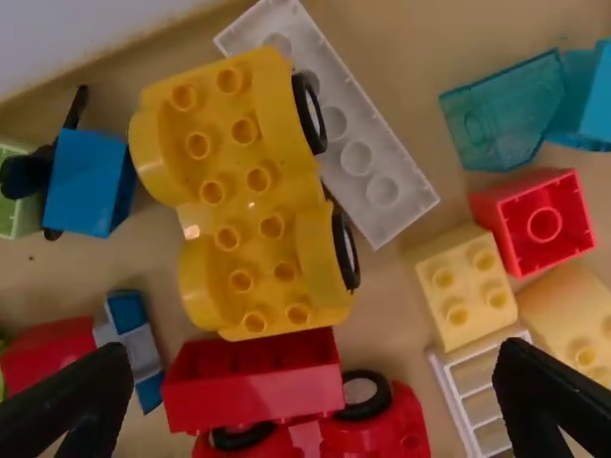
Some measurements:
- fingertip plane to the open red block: 3.1 centimeters
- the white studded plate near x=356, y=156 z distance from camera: 15.2 centimeters
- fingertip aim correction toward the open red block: 2.2 centimeters to the left / 4.2 centimeters down
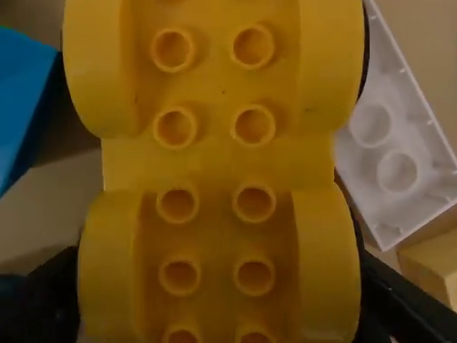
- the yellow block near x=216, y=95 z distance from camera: 7.1 centimeters
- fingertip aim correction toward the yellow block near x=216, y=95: 0.1 centimeters to the right / 4.9 centimeters up
